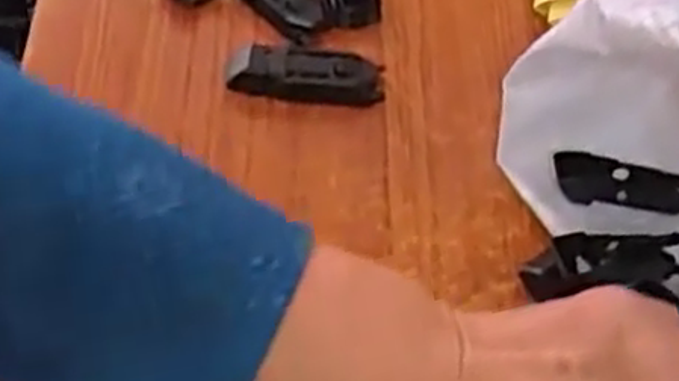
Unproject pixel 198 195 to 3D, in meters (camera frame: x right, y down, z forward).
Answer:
(-0.039, 0.001, 0.289)

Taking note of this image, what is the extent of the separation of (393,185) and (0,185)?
187 mm

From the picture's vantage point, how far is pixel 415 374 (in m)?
0.287

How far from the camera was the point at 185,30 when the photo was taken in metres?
0.479

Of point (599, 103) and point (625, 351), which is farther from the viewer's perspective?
point (599, 103)

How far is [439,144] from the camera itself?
447 mm

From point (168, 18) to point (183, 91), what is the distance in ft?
0.136

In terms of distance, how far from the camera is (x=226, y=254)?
0.282 metres

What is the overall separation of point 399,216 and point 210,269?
150 mm

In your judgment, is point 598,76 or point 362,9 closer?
point 598,76

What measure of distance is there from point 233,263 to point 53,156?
56mm

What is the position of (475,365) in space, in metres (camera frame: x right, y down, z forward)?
(0.038, 0.049, 0.292)

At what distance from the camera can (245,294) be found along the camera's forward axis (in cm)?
28.0

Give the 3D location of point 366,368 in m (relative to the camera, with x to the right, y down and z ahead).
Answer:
(0.008, 0.049, 0.286)

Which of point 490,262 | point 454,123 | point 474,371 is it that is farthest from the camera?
point 454,123

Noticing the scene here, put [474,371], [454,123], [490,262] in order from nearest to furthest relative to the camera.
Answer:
[474,371] < [490,262] < [454,123]

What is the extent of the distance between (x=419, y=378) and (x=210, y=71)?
22.2 centimetres

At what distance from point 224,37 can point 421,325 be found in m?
0.231

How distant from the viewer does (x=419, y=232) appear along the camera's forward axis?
41.4 cm

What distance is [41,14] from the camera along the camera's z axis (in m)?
0.461

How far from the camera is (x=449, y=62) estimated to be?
465mm

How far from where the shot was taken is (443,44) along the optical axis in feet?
1.538

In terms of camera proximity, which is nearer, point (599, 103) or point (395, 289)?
point (395, 289)
